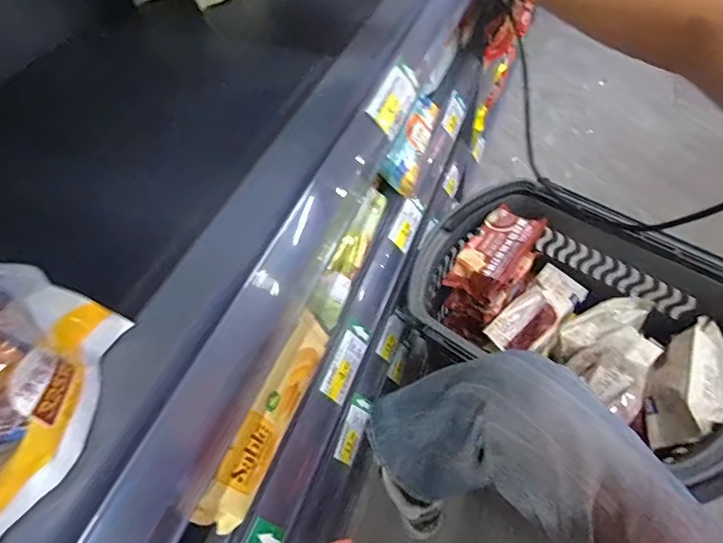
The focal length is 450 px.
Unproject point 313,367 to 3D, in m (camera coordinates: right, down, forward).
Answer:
(-0.048, 0.095, 0.451)

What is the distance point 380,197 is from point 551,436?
1.096 feet

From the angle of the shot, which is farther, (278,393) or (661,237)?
(661,237)

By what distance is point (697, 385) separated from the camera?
1.948 ft

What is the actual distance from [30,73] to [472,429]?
60.0cm

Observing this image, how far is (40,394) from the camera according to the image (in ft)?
0.656

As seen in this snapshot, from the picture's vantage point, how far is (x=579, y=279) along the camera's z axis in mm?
819

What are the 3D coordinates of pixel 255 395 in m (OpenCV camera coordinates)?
(-0.089, 0.104, 0.385)

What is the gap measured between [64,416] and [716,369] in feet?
2.449

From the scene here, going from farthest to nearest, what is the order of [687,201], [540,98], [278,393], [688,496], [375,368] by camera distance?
[540,98]
[687,201]
[375,368]
[688,496]
[278,393]

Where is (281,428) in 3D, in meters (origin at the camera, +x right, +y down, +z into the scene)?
(-0.073, 0.143, 0.416)

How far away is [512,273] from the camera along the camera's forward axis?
74.9 cm

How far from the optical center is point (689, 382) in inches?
23.46

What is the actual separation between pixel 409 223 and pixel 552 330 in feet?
1.024

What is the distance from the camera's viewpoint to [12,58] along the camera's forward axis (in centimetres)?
46.3

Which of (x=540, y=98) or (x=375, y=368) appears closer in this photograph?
(x=375, y=368)

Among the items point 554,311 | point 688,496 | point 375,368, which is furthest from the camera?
point 375,368

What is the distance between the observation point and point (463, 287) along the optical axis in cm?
73.7

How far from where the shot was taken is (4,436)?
0.188m

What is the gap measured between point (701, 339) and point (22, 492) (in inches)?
30.27

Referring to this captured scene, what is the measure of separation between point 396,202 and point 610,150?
38.57 inches

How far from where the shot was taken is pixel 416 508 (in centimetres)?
73.2

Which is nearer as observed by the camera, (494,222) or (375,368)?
(494,222)
